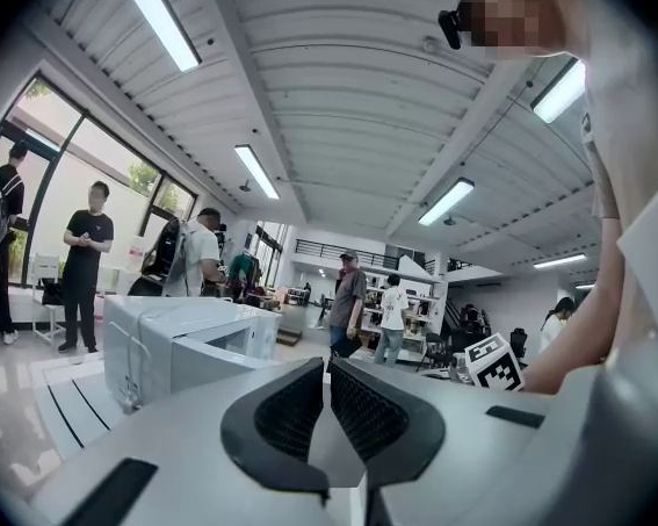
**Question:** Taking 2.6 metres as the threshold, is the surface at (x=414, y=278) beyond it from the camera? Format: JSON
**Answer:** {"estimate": true}

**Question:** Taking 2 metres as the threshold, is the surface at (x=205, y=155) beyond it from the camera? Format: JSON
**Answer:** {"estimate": true}

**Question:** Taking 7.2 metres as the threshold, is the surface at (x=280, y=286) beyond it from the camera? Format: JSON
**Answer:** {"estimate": false}

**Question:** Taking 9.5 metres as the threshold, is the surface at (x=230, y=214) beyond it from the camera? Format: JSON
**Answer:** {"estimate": false}

